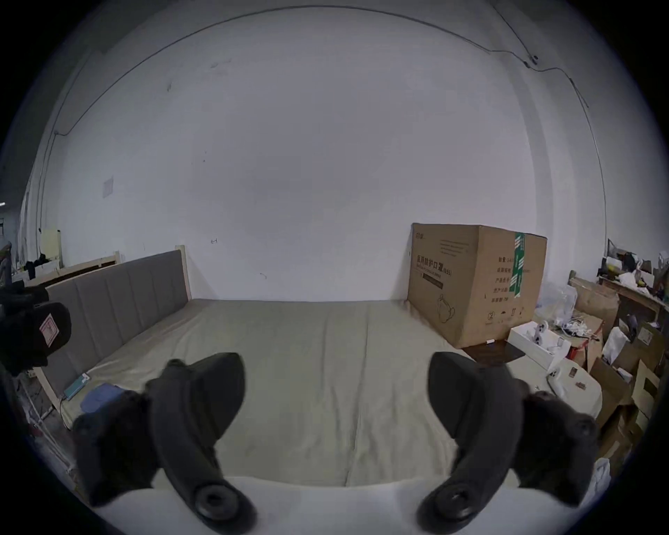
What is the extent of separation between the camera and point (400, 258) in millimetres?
1187

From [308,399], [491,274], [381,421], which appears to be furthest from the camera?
[491,274]

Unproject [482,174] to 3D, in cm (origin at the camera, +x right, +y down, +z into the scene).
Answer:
(104.1, -65.5, 103.4)

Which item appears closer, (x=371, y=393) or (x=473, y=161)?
(x=371, y=393)

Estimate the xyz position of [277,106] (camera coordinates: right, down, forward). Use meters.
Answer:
(-0.358, -1.019, 0.946)

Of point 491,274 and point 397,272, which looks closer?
point 491,274

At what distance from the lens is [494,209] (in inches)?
42.82

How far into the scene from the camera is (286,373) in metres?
0.57

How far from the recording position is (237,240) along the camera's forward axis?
3.698 feet

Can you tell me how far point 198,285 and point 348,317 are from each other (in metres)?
1.05

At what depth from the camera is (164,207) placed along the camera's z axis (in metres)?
1.04

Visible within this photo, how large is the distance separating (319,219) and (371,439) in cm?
104.7

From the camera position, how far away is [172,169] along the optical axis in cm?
98.6

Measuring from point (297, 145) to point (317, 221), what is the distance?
19.05 inches

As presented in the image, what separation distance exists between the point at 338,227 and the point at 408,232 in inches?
16.93

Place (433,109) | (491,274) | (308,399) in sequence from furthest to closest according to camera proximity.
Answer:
(433,109) → (491,274) → (308,399)

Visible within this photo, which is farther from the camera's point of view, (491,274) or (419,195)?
(419,195)

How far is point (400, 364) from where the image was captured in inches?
24.04

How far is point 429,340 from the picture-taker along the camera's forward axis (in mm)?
747

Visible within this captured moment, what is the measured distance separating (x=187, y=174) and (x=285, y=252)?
90.4cm

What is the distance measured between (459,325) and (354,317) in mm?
511

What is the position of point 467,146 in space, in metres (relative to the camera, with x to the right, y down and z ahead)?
(0.917, -0.839, 0.990)

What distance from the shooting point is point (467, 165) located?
1029 millimetres
